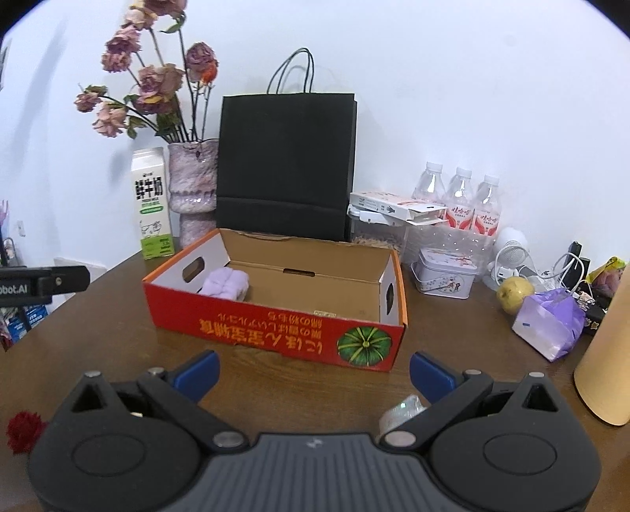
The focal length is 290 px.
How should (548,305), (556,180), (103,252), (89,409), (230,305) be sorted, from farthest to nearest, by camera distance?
1. (103,252)
2. (556,180)
3. (548,305)
4. (230,305)
5. (89,409)

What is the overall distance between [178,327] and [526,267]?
0.65m

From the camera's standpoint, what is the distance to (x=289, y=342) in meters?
0.32

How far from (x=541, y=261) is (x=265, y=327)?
2.060 ft

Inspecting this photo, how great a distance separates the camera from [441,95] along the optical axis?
442 mm

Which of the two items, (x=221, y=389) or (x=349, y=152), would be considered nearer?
(x=221, y=389)

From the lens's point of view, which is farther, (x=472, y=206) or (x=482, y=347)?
(x=472, y=206)

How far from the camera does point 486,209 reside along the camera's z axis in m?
0.49

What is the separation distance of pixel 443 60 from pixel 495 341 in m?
0.52

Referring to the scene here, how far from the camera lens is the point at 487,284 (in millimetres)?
541

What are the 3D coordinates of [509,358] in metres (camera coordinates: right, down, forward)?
(0.277, 0.106, 0.343)

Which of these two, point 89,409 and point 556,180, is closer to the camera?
point 89,409

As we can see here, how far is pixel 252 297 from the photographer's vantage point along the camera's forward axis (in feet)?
1.48

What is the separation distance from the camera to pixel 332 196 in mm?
472

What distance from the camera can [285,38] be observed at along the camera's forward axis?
44.2 centimetres

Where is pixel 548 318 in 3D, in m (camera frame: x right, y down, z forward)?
(0.348, 0.051, 0.333)

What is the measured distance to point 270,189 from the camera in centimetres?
49.6

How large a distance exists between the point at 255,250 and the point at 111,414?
1.597 feet

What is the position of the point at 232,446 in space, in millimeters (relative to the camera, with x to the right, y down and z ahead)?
(-17, 34, 53)

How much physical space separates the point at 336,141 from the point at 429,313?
31.1cm

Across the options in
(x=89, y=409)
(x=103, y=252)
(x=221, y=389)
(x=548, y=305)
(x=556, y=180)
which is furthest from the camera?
(x=103, y=252)

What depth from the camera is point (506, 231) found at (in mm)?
496

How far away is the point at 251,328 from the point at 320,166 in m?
0.29
